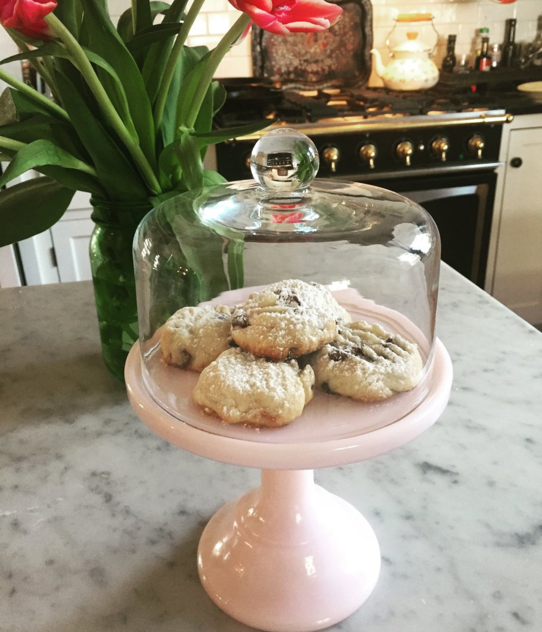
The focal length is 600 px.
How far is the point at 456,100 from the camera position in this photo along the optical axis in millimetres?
2062

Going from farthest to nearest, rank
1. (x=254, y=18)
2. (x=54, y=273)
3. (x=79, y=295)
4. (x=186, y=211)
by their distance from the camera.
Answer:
(x=54, y=273)
(x=79, y=295)
(x=186, y=211)
(x=254, y=18)

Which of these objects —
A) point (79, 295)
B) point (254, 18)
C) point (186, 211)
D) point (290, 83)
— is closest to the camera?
point (254, 18)

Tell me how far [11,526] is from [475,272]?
6.56 feet

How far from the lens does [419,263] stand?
58 cm

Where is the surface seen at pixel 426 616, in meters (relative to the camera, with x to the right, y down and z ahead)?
(0.12, 0.24, 0.47)

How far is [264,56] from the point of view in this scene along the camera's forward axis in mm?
2336

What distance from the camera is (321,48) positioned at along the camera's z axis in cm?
236

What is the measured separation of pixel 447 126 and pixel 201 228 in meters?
1.60

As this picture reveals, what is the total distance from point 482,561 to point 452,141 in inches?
68.0

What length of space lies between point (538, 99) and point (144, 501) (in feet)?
6.76

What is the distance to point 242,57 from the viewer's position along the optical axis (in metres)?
2.33

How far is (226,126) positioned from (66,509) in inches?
58.8

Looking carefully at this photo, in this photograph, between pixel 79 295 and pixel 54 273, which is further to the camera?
pixel 54 273

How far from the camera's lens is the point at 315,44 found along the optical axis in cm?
235

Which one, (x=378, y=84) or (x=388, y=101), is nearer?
(x=388, y=101)

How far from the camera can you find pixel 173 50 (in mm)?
650

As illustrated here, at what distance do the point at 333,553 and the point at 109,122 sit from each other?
499 millimetres

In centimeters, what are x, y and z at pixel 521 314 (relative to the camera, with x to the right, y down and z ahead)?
(102, 0, 243)

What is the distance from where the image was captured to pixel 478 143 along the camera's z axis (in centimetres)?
200

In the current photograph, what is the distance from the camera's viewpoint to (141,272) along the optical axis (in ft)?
2.05

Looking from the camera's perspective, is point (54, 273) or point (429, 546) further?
point (54, 273)

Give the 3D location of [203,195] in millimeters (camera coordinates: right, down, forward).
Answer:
(-72, -129, 638)
